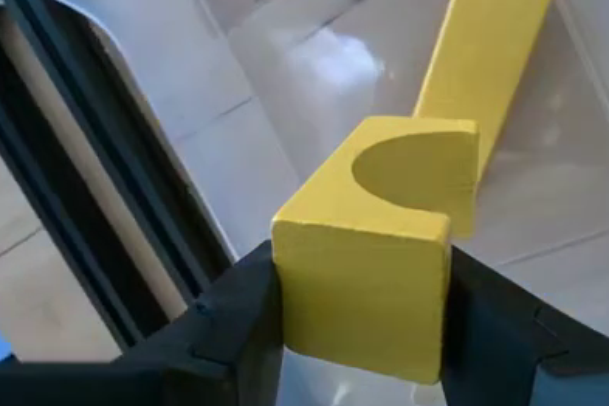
The yellow arched block at pixel x=361, y=227 is roughly 2.9 cm across.
The yellow arched block at pixel x=361, y=227 is at a depth of 8.3 cm.
